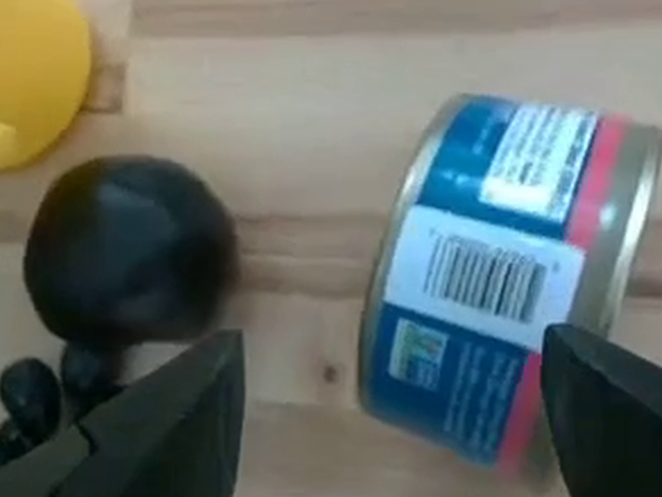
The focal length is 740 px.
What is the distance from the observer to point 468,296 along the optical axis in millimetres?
136

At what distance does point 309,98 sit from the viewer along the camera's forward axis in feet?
0.750

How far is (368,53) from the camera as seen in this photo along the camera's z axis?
0.226m

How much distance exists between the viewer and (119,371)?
22.8 cm

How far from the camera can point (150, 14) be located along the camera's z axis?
0.794 feet

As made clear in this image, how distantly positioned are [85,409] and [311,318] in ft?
0.239

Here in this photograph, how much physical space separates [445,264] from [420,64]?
0.339 ft

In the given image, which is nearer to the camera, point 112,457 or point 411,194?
point 112,457

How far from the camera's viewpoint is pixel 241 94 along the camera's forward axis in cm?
23.3

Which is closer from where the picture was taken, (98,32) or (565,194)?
(565,194)

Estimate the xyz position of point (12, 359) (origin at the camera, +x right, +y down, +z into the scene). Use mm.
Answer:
(-105, 36, 243)

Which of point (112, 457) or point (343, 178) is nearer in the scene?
point (112, 457)

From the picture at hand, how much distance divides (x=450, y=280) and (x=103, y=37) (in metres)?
0.164

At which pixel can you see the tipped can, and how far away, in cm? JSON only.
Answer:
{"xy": [508, 282], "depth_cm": 13.3}

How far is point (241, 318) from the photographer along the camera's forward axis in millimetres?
229

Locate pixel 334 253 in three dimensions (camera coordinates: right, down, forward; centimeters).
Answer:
(0.1, 0.1, 22.4)

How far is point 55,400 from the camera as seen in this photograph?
219 mm

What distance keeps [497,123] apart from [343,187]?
3.35 inches
